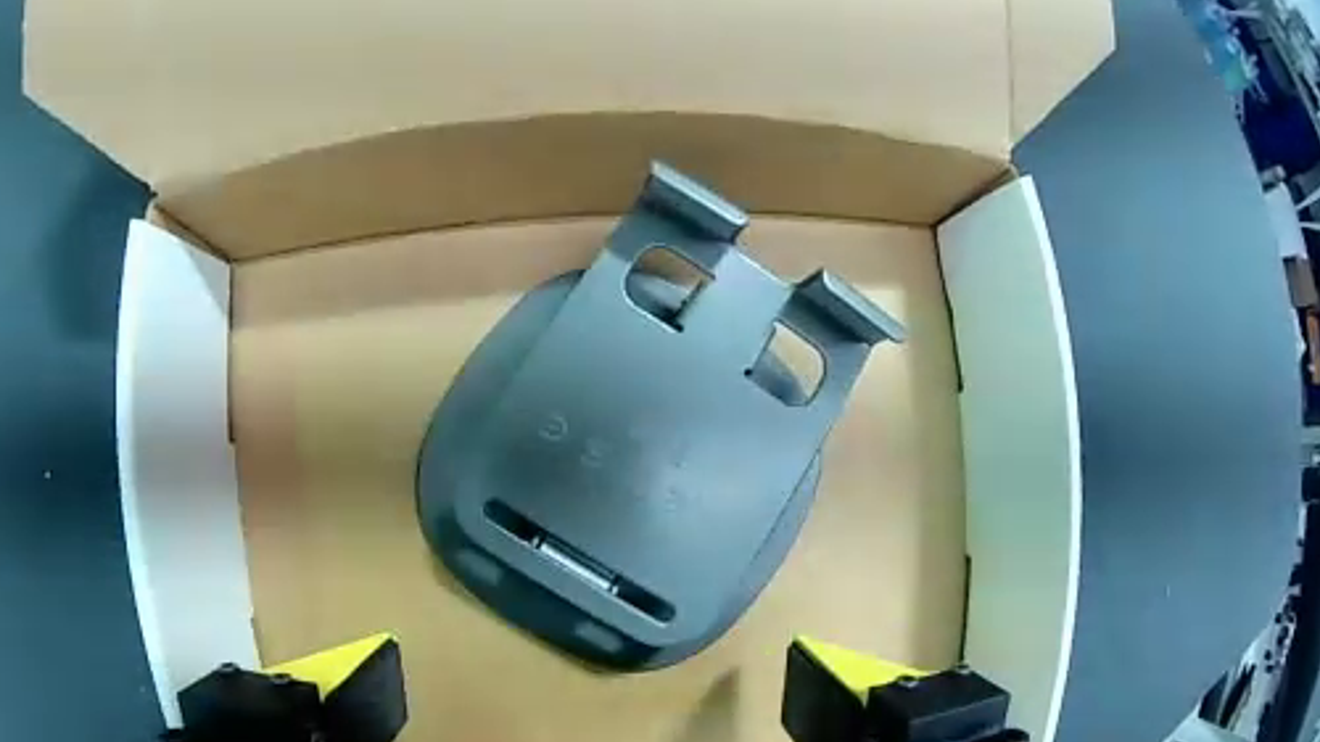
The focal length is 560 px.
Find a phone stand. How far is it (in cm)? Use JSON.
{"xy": [632, 463], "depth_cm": 10.1}
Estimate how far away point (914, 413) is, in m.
0.12
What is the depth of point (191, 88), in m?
0.07
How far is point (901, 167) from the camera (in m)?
0.10
